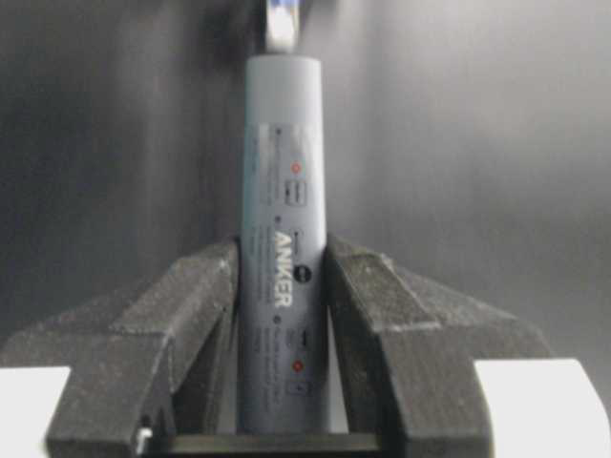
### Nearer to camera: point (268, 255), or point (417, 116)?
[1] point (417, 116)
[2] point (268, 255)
2

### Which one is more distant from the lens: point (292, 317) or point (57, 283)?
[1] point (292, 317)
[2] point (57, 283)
2

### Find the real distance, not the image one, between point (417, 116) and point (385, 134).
0.013 meters.

